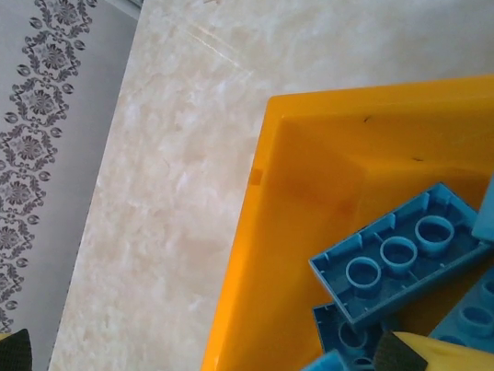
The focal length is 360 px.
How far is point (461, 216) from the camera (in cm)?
14.0
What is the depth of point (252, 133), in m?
0.27
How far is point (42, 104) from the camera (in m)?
0.46
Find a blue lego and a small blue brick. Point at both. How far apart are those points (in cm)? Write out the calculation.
Blue lego: at (421, 243), depth: about 13.7 cm
Small blue brick: at (468, 326), depth: about 11.4 cm
Gap across the image: about 2.5 cm
Depth gap = 13.7 - 11.4 = 2.3 cm
Straight-line distance = sqrt(gap across the image^2 + depth gap^2) = sqrt(2.5^2 + 2.3^2) = 3.4 cm
